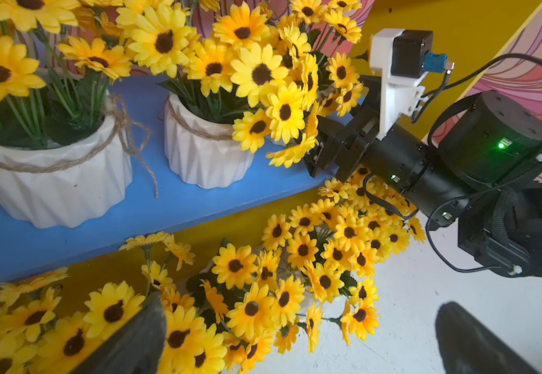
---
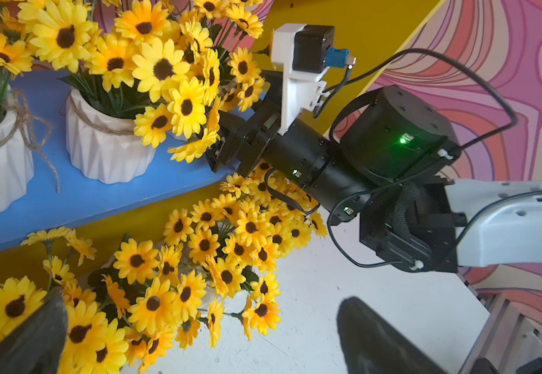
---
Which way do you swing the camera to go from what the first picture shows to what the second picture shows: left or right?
right
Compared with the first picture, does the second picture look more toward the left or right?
right
